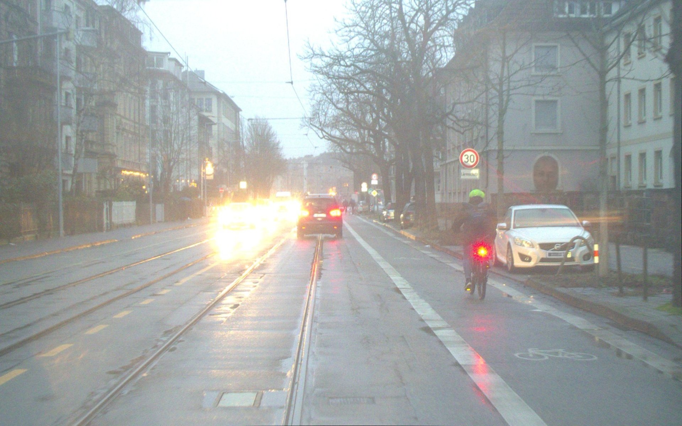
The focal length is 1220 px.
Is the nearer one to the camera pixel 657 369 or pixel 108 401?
pixel 108 401

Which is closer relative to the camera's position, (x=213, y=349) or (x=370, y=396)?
(x=370, y=396)

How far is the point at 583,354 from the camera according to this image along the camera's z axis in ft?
41.4

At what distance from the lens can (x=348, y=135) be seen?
1467 inches

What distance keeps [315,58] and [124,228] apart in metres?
15.2

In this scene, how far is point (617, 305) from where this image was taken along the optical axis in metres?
18.0

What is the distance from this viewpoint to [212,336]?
14426 millimetres

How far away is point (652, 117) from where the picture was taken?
57191 mm

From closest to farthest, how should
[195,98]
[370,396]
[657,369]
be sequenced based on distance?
[370,396], [657,369], [195,98]

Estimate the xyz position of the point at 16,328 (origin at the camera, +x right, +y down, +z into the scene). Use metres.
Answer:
(-4.10, 1.51, 15.48)

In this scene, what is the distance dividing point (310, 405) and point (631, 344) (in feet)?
18.3

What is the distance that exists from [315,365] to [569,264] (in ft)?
45.0

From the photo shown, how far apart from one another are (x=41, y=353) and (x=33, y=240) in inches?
1300

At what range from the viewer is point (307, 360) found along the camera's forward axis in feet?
39.5

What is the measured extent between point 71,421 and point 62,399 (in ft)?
3.23

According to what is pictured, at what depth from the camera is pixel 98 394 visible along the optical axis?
10.0 m

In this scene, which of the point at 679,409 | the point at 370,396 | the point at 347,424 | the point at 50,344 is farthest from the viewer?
the point at 50,344

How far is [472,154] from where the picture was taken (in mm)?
36969

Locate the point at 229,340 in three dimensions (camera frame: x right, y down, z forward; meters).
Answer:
(-1.26, 1.51, 14.02)

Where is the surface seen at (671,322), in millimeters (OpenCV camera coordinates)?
(3943, 1337, 14408)

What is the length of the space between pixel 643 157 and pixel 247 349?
4798cm

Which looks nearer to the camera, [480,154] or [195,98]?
[480,154]

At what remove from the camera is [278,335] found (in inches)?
574
